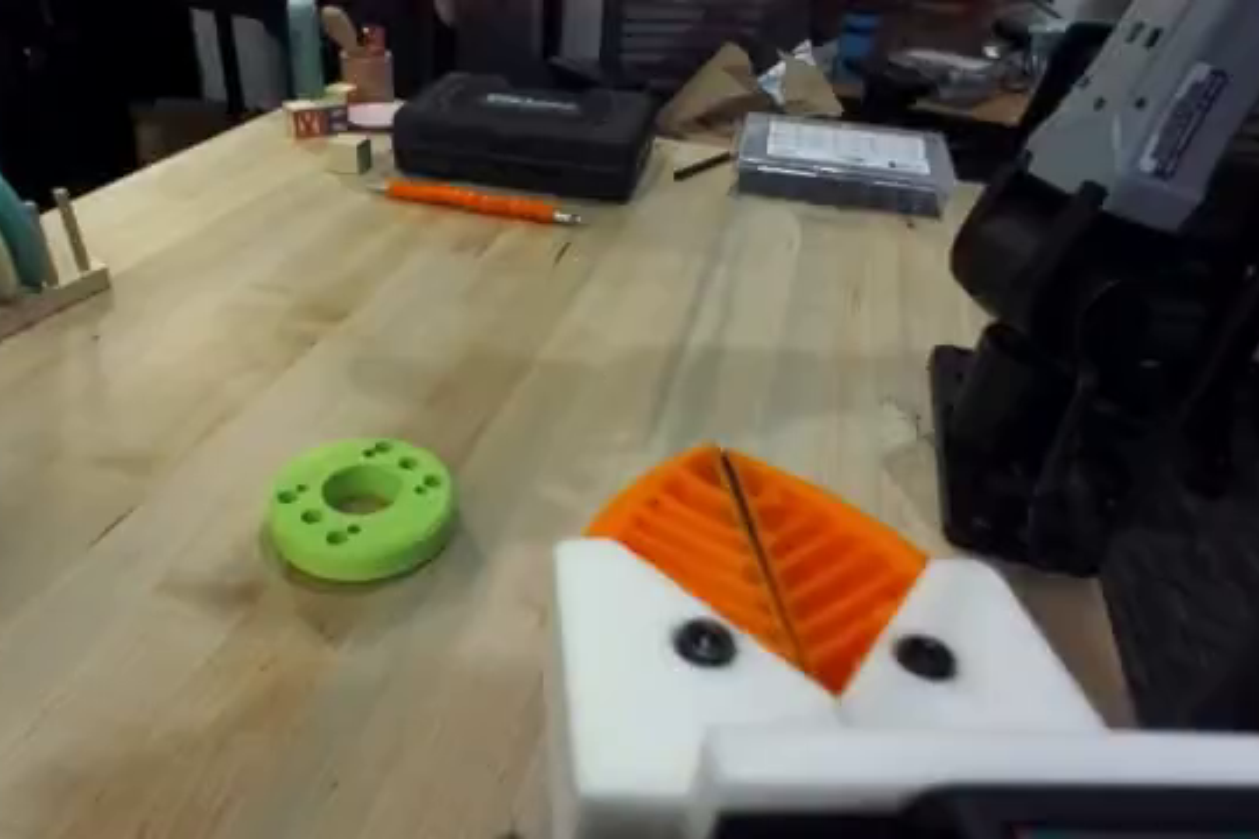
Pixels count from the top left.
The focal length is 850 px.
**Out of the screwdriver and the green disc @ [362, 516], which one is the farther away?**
The screwdriver

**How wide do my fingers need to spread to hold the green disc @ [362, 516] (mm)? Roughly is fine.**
85 millimetres

